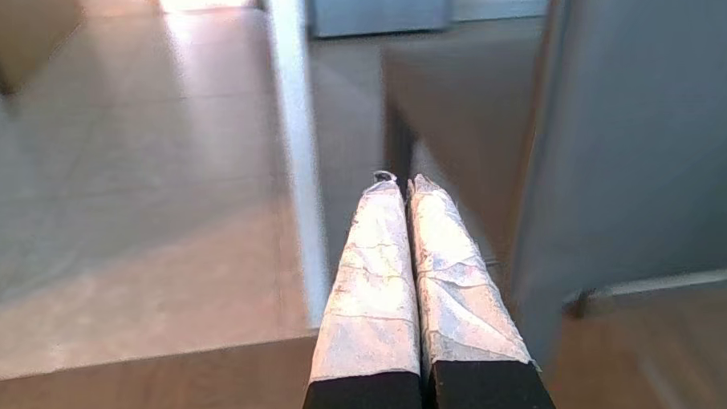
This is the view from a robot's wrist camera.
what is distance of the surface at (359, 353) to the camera Maybe 82 millimeters.
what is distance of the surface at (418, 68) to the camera Maybe 642 millimeters.
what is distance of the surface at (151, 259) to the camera Maybe 1219 millimeters.
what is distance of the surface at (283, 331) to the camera Maybe 1033 millimeters.
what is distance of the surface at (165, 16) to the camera Maybe 2880 millimeters.
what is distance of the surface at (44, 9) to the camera Maybe 2377 millimeters.
